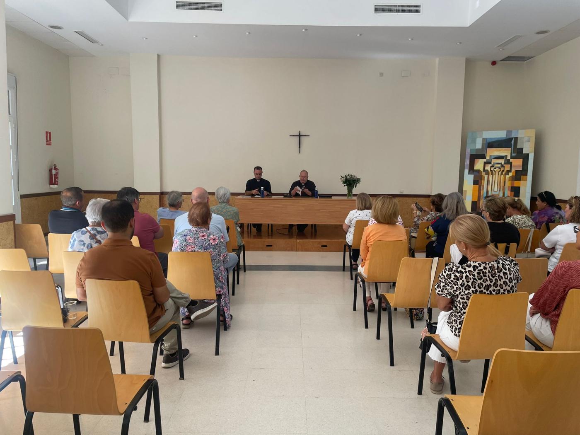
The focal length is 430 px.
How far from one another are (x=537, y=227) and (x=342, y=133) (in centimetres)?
440

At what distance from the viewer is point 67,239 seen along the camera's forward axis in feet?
12.6

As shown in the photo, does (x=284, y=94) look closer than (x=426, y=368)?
No

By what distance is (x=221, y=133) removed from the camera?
8.87m

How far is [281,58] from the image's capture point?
8711 mm

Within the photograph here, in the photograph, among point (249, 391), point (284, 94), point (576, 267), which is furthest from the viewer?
point (284, 94)

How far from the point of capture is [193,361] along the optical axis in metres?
3.06

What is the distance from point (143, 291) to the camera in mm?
2330

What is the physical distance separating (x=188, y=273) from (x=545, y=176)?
7.49 metres

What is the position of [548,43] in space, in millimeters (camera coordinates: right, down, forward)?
(4535, -3051, 7465)

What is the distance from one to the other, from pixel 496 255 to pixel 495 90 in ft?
25.4

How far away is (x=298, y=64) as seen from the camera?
344 inches

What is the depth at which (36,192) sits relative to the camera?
773 centimetres

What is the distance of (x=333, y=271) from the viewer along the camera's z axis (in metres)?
5.79

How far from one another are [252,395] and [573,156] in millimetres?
7106

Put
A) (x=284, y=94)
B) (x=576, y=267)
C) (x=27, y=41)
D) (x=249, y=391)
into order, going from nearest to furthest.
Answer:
(x=576, y=267), (x=249, y=391), (x=27, y=41), (x=284, y=94)

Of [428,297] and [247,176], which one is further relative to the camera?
[247,176]

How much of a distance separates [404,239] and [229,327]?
1792 millimetres

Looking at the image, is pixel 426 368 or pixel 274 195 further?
pixel 274 195

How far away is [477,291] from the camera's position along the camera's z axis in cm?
222

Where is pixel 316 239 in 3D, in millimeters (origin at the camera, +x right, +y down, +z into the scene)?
(446, 376, 7211)

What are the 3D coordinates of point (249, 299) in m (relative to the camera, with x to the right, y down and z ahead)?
(-0.43, 0.87, 4.51)

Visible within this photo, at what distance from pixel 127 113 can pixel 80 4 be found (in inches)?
121
